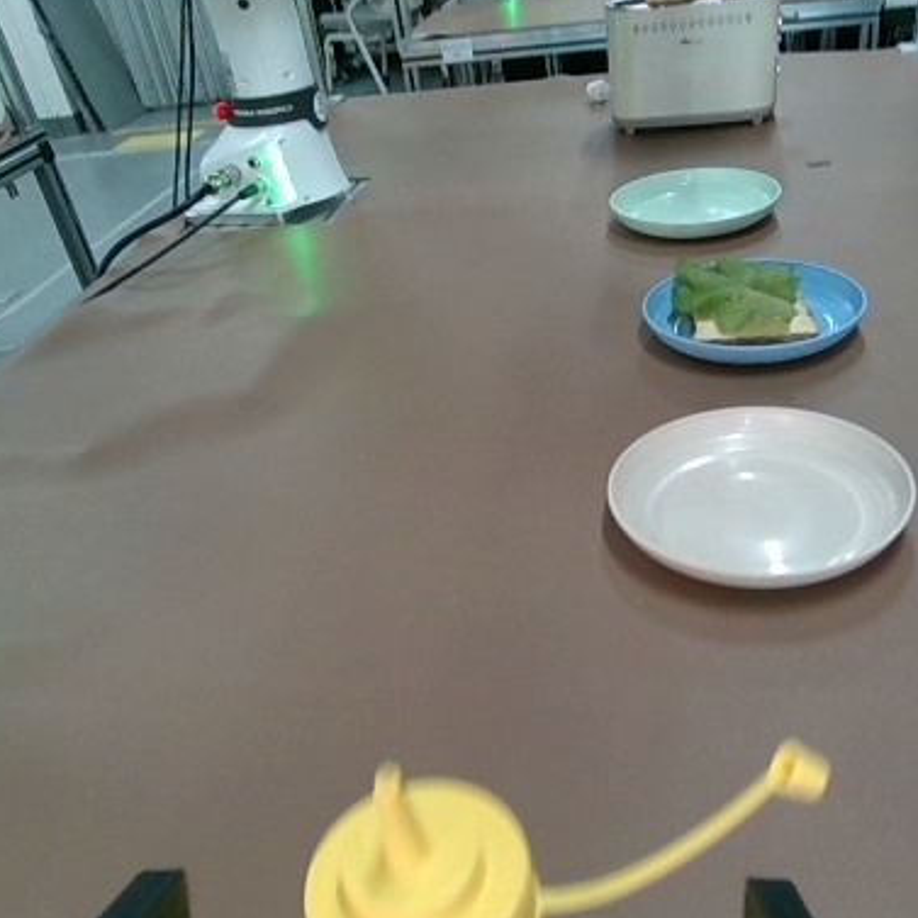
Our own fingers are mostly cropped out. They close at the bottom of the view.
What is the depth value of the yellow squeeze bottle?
9 in
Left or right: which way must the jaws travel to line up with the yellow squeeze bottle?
left
